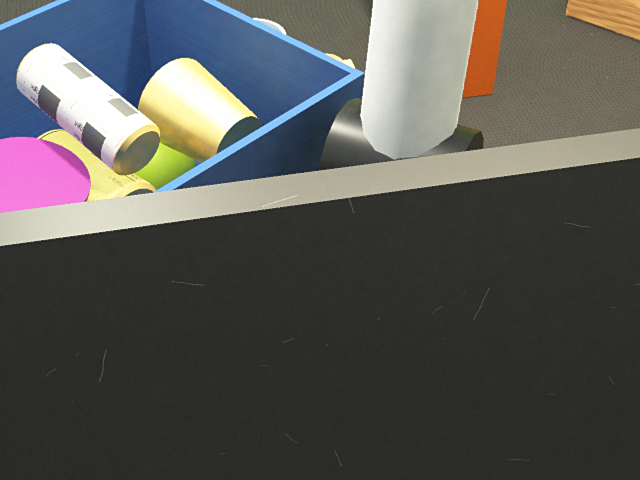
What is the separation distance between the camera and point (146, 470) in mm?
495

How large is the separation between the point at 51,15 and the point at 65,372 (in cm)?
60.9

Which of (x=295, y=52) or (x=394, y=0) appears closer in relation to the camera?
(x=394, y=0)

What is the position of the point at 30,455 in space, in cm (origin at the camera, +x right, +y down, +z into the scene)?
(-13.5, 10.1, 46.8)

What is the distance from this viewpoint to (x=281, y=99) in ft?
3.167

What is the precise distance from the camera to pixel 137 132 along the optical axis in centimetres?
83.1

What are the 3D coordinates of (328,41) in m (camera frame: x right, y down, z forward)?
(0.023, -0.537, 2.708)

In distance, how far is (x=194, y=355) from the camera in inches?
17.66

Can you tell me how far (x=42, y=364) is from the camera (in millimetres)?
430

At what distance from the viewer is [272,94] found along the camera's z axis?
97.1 cm

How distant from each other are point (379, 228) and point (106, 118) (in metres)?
0.470

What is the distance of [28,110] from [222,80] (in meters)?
0.194

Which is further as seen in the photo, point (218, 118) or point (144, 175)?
point (144, 175)

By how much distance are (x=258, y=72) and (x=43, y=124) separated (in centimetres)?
23.1

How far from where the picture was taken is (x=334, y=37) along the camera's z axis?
107.24 inches

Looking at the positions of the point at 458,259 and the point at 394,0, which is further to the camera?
the point at 394,0

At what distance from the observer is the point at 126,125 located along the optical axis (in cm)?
83.2

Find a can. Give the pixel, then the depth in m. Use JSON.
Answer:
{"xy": [88, 109], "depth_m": 0.841}
